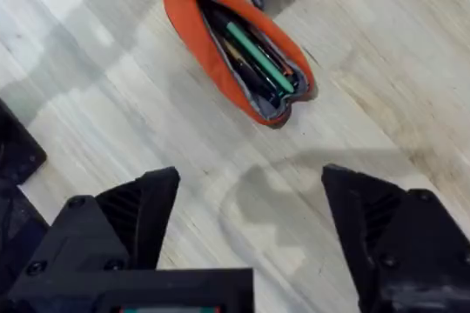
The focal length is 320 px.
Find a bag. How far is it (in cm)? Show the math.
Location: (195, 16)
Edge pixels: (210, 76), (268, 18)
Size in the image = sqrt((268 - 210)**2 + (76 - 18)**2) = 82 px
Actual size ~ 9.5 cm
Depth = focal length * actual size / size in the image = 320 * 9.5 / 82 = 37.1 cm
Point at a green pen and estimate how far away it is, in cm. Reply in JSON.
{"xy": [222, 21], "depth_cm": 38.6}
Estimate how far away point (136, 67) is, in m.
0.454
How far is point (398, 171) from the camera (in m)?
0.404
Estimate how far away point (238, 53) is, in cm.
39.6
